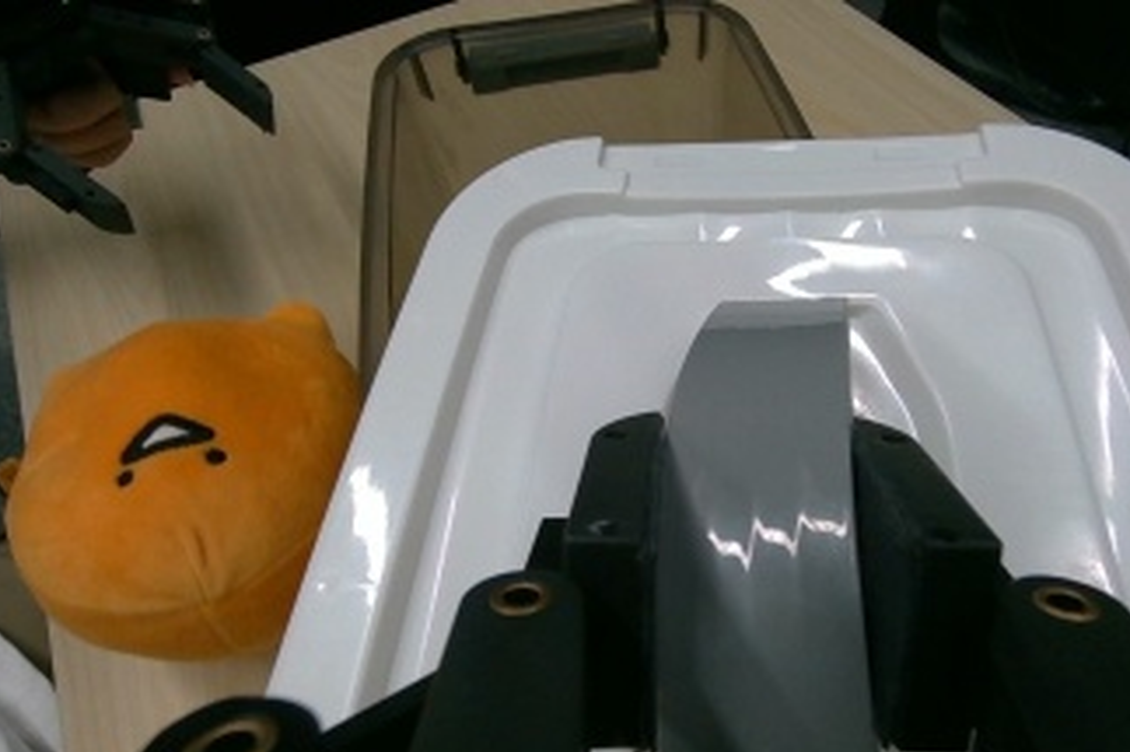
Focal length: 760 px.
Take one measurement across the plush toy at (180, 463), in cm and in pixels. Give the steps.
Physical size ≈ 12.5 cm
Edge pixels: (116, 647), (230, 320)
Apparent size = √((230 − 116)² + (647 − 320)²) = 346 px
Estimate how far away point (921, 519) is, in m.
0.073
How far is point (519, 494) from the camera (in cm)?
14.5
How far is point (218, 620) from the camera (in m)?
0.250
